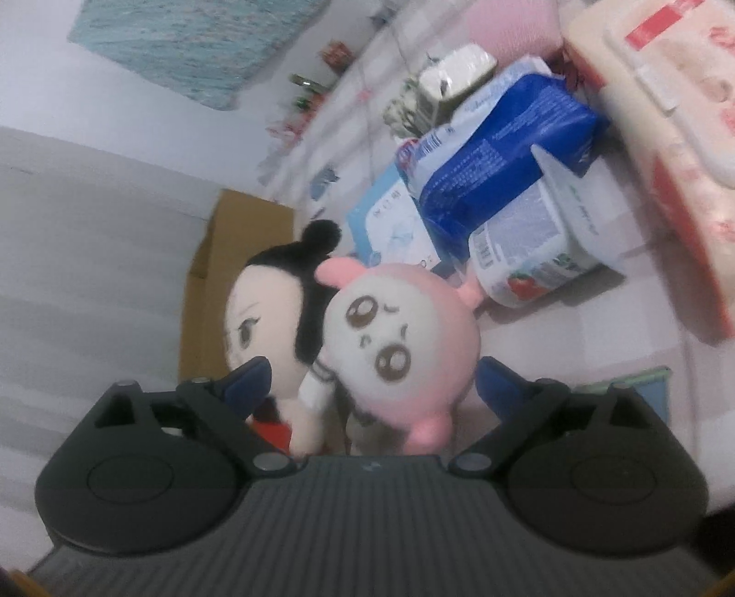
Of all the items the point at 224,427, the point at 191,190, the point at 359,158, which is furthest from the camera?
the point at 191,190

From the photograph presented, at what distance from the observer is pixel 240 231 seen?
465 mm

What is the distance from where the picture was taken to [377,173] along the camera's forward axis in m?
0.333

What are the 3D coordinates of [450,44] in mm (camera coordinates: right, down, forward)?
(78, -257, 275)

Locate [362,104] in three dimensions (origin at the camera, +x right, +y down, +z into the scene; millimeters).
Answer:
(-14, -239, 382)

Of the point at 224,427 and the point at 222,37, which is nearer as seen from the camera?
the point at 224,427

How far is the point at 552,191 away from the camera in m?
0.142

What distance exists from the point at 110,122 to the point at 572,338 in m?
1.921

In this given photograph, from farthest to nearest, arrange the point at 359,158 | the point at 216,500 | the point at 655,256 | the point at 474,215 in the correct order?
the point at 359,158 > the point at 474,215 > the point at 655,256 > the point at 216,500

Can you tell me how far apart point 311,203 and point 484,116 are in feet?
0.953

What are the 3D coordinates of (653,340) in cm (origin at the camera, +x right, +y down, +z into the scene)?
(13.6, 2.2, 12.4)

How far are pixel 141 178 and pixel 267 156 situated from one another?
702 millimetres

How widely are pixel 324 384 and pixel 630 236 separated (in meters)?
0.201

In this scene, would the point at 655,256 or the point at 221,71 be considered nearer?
the point at 655,256

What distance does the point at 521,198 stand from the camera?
0.157 metres

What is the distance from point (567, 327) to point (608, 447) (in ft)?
0.409

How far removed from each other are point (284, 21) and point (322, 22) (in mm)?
174

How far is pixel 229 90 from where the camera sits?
1.300m

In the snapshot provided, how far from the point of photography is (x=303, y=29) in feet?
3.841

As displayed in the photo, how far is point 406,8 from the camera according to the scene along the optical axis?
1.095 ft

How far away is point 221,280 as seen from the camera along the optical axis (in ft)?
1.376

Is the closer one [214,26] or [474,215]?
[474,215]

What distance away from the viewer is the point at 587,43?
118mm
